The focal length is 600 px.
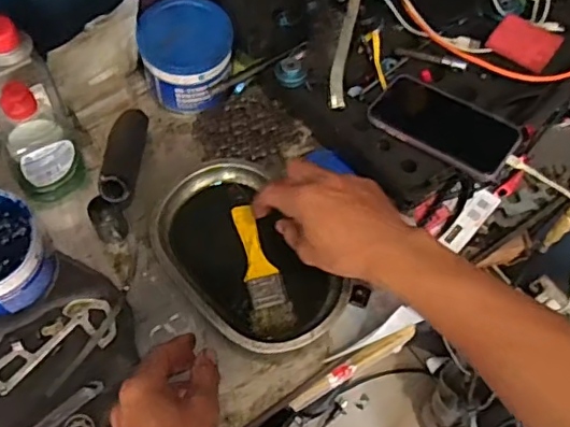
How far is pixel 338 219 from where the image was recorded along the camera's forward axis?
49.3 centimetres

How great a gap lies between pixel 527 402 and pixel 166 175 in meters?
0.43

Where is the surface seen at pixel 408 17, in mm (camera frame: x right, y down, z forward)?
(147, -234, 721)

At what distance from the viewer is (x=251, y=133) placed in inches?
27.55

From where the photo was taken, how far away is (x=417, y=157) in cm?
63.9

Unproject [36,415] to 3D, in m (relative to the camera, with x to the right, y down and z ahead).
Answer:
(-0.231, 0.187, 0.558)

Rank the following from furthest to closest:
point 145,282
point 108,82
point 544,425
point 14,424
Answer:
point 108,82 > point 145,282 > point 14,424 > point 544,425

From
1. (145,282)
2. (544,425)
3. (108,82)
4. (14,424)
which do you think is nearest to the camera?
(544,425)

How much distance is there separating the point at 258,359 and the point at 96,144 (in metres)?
0.31

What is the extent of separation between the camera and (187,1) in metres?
0.67

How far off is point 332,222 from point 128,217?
0.850ft

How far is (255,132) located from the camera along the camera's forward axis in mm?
700

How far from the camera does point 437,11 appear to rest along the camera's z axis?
0.76 metres

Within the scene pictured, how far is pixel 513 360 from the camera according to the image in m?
0.42

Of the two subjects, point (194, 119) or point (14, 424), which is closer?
point (14, 424)

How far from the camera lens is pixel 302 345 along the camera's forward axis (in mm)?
582

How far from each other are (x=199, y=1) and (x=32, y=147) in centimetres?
24.6

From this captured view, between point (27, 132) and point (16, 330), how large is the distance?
0.630 ft

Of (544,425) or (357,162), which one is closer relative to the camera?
(544,425)

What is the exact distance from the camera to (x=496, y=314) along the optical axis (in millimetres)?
428

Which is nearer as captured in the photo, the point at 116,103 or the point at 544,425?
the point at 544,425

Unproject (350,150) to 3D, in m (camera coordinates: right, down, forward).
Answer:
(0.072, -0.071, 0.673)

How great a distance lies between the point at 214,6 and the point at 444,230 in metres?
0.35
